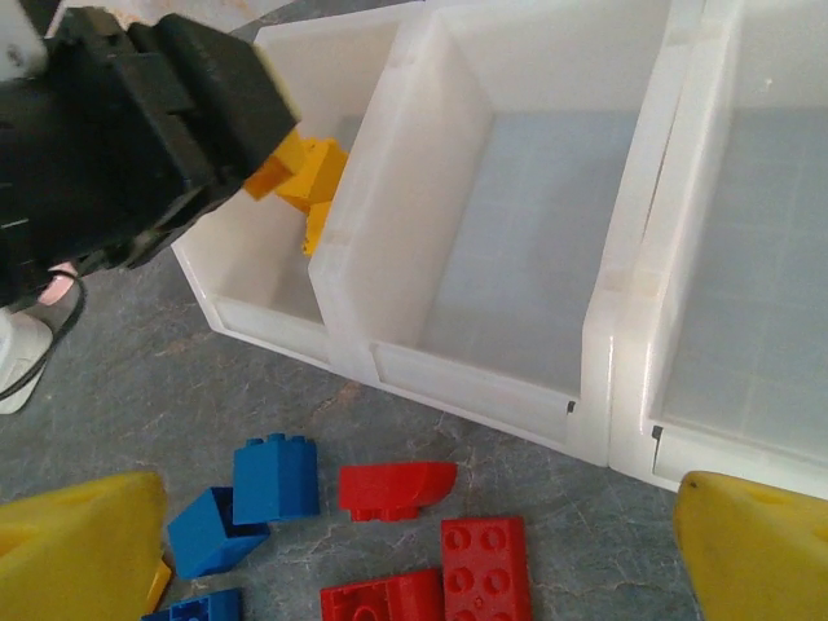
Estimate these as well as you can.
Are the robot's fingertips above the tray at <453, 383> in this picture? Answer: No
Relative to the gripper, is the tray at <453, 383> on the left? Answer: No
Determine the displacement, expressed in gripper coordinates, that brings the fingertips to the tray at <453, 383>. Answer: 1.4 cm to the right, 5.0 cm down, 10.9 cm forward
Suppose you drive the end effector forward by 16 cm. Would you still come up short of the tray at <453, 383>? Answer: No
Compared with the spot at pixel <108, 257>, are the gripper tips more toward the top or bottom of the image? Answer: Bottom
